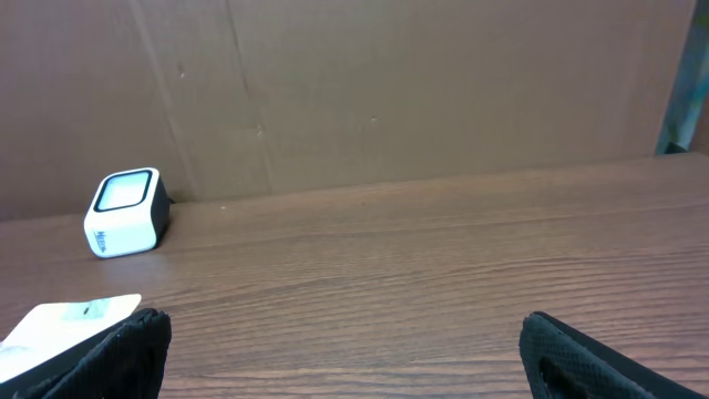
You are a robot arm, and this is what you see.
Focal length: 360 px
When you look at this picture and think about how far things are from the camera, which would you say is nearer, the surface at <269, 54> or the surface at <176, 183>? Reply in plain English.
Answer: The surface at <269, 54>, it seems.
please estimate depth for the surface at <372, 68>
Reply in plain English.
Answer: I'd estimate 56.8cm.
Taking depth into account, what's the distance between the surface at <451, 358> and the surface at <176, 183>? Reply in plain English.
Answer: Straight line: 56.3cm.
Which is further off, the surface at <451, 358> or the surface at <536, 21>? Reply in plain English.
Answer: The surface at <536, 21>, by depth.
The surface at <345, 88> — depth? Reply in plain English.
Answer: Somewhere near 58.1cm.
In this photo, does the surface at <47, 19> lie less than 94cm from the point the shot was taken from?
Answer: Yes
